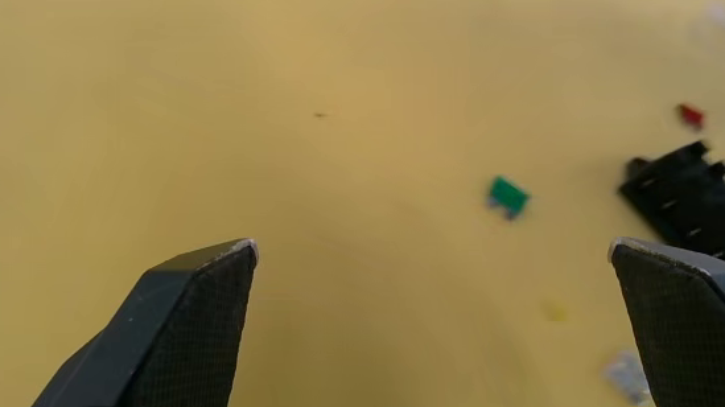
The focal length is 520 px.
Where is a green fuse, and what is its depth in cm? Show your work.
Location: (506, 196)
Edge pixels: (490, 188), (522, 208)
Size in pixels = sqrt((522 - 490)^2 + (208 - 188)^2) = 38 px
Actual size: about 1.7 cm
Depth = focal length * actual size / size in pixels = 520 * 1.7 / 38 = 23.3 cm
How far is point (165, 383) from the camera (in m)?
0.064
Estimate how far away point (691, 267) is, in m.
0.078
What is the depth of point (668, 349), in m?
0.082
